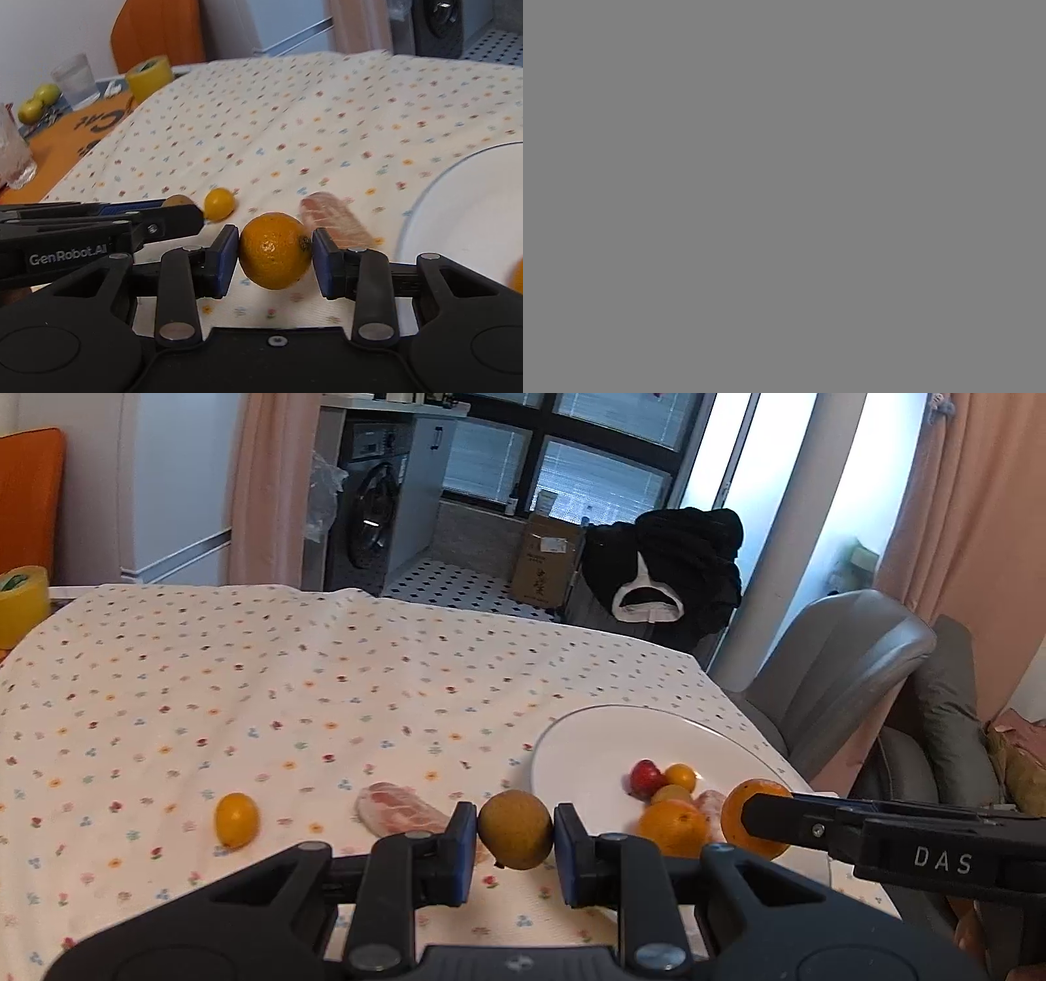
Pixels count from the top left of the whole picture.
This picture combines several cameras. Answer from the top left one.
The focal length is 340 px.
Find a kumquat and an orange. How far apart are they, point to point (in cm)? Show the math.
Kumquat: at (219, 202), depth: about 26.3 cm
Orange: at (275, 250), depth: about 12.6 cm
Gap in the image plane: about 4.6 cm
Depth gap = 26.3 - 12.6 = 13.7 cm
Distance = sqrt(gap in the image plane^2 + depth gap^2) = sqrt(4.6^2 + 13.7^2) = 14.5 cm
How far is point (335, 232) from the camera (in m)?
0.21
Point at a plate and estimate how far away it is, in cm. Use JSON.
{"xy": [472, 198], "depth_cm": 19.2}
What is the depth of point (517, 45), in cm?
183.7
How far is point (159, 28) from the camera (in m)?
1.08
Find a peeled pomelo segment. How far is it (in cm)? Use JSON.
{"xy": [336, 219], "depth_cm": 22.1}
